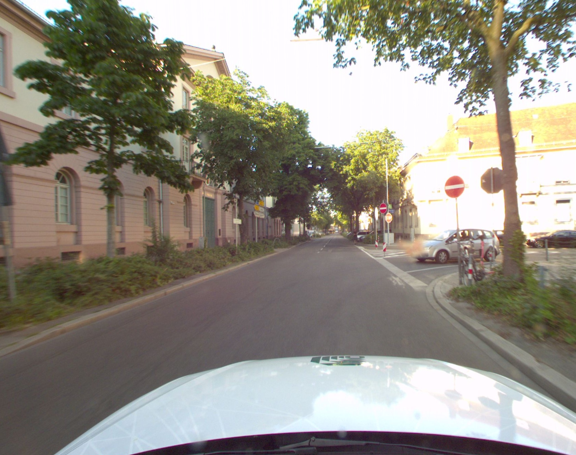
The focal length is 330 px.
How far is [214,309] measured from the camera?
698cm

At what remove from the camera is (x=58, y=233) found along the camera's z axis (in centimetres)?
1534

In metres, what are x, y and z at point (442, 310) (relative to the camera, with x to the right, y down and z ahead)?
(2.84, 1.51, 5.69)

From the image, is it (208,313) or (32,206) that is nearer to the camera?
(208,313)

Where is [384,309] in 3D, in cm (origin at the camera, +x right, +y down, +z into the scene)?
(185, 151, 598)

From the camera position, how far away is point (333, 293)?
787cm

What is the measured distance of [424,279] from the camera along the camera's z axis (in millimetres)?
9132

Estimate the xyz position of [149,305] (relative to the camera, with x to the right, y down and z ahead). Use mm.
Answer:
(-3120, 1777, 8131)

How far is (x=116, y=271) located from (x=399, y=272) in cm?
825

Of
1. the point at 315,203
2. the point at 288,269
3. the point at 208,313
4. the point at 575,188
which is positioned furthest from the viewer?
the point at 315,203

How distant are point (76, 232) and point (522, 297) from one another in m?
17.5

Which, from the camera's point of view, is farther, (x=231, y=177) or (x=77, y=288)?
(x=231, y=177)

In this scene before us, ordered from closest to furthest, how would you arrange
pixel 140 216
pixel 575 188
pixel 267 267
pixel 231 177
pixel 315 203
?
pixel 267 267 → pixel 231 177 → pixel 140 216 → pixel 575 188 → pixel 315 203

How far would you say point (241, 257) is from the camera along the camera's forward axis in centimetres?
1843

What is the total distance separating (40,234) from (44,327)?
32.4ft

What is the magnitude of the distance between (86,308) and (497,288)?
828 centimetres

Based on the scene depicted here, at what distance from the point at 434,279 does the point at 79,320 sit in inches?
331

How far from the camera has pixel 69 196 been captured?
1629 cm

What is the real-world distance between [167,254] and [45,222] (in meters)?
4.87

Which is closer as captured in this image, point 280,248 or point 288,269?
point 288,269

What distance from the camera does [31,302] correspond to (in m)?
6.98

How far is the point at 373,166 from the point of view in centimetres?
3350

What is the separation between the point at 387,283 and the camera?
8761 millimetres
